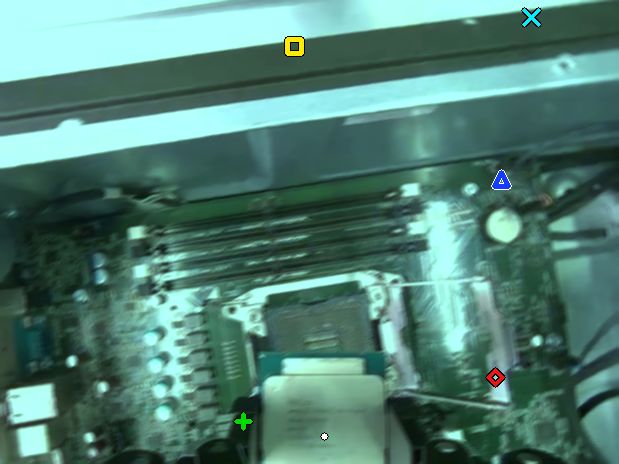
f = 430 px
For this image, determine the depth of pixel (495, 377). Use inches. 9.7 inches.
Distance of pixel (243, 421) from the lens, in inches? 5.1 inches.
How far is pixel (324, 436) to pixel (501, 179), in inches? 7.3 inches.
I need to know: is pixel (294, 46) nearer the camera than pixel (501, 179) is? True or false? True.
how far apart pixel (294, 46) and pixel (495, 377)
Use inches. 8.7 inches.
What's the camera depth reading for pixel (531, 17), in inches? 4.1 inches.
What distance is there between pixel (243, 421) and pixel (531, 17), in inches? 5.2 inches.
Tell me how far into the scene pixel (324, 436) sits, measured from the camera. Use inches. 5.6 inches.
